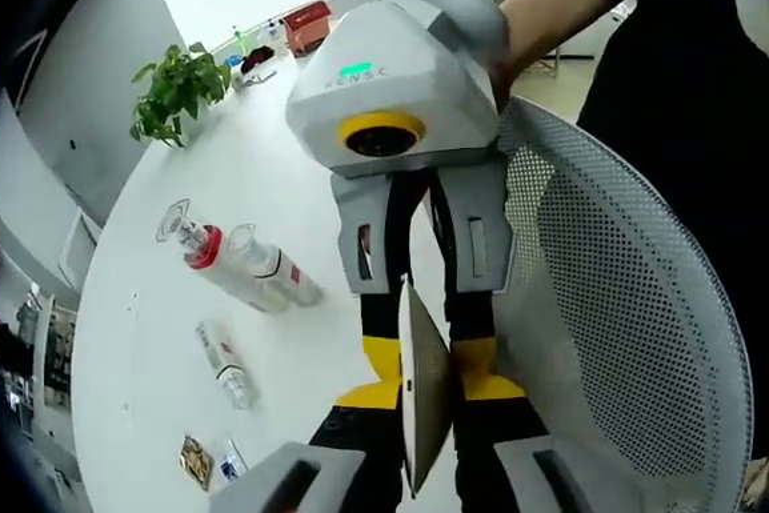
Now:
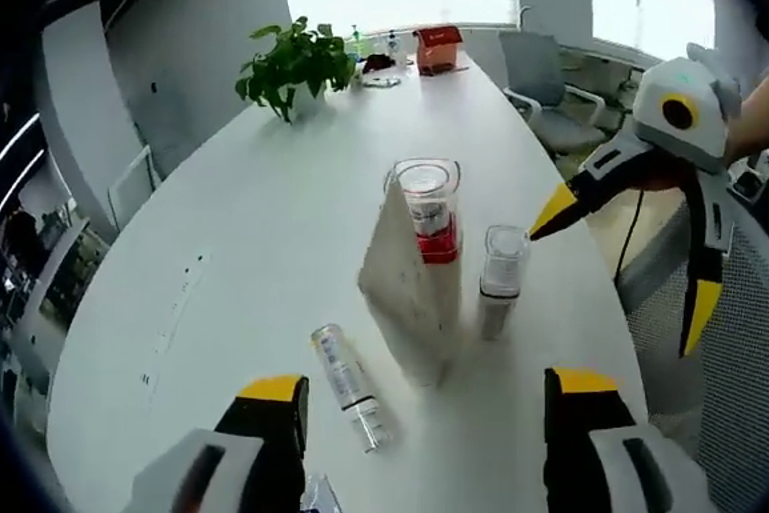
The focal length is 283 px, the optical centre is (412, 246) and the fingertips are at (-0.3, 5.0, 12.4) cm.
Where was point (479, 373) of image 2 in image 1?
[304, 325]
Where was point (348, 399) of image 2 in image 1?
[218, 371]
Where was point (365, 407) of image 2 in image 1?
[227, 374]
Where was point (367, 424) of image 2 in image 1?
[229, 385]
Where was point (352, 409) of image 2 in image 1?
[221, 377]
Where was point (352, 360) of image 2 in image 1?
[217, 341]
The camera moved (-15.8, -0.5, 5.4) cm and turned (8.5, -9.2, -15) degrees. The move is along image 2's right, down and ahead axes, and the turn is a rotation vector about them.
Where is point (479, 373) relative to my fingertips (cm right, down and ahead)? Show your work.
Match in image 1: (304, 325)
Lens distortion: too large to triangulate
Estimated depth ≈ 22.8 cm
Right of the camera ≈ 5.9 cm
Down from the camera ≈ 11.3 cm
From the fingertips = (right, down, depth) - fingertips = (5.9, 11.3, 22.8) - (-0.3, 5.0, 12.4) = (6.2, 6.3, 10.4) cm
Would the fingertips close on that exact spot? no
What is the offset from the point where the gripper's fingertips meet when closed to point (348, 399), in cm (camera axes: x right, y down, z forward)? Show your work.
Match in image 1: (218, 371)
Lens distortion: too large to triangulate
Estimated depth ≈ 19.7 cm
Right of the camera ≈ -5.1 cm
Down from the camera ≈ 12.2 cm
From the fingertips = (right, down, depth) - fingertips = (-5.1, 12.2, 19.7) - (-0.3, 5.0, 12.4) = (-4.8, 7.2, 7.3) cm
Would the fingertips close on that exact spot? no
